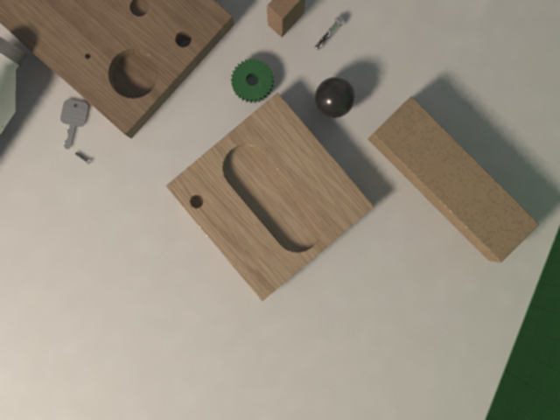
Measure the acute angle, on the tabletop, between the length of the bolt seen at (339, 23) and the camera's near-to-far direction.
40°.
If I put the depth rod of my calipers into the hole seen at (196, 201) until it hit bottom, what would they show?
0.4 inches.
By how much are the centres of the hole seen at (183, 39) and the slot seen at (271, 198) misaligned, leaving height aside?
6.9 inches.
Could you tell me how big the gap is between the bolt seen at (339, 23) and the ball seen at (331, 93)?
1.4 inches.
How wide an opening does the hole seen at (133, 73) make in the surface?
1.9 inches.
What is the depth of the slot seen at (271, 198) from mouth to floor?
0.4 inches.
